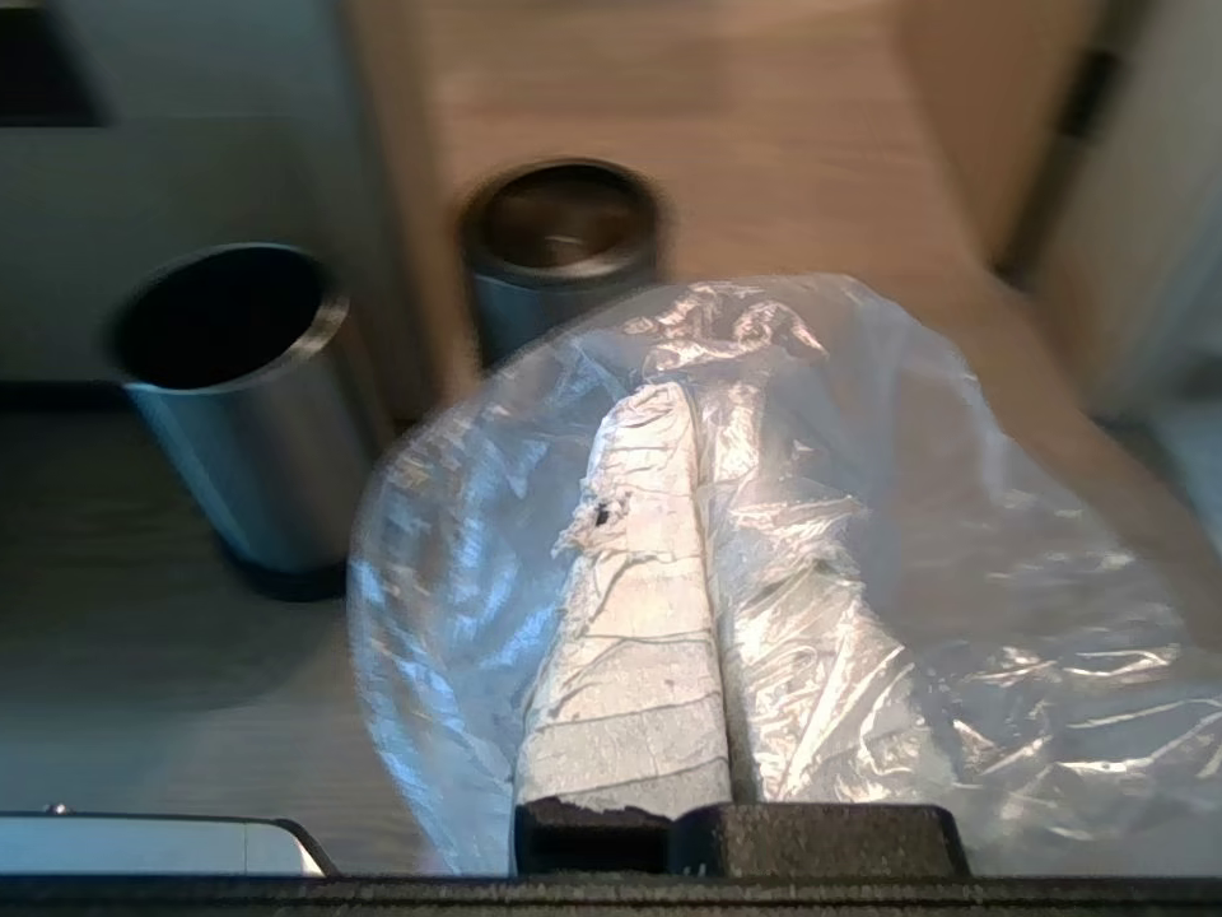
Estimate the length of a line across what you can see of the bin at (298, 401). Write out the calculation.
Physical size ≈ 19.7 cm
Opposite edges: (180, 474), (366, 361)
Apparent size = √((366 - 180)² + (474 - 361)²) = 218 px
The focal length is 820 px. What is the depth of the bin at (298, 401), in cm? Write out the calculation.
Distance from the camera = focal length × physical size / apparent size = 820 × 19.7 / 218 = 74.1 cm
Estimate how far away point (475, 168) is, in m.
1.39
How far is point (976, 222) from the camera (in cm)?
124.3
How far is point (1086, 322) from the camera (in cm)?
101.6
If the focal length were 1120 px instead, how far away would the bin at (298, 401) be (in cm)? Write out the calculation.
Distance from the camera = focal length × physical size / apparent size = 1120 × 19.7 / 218 = 101.2 cm
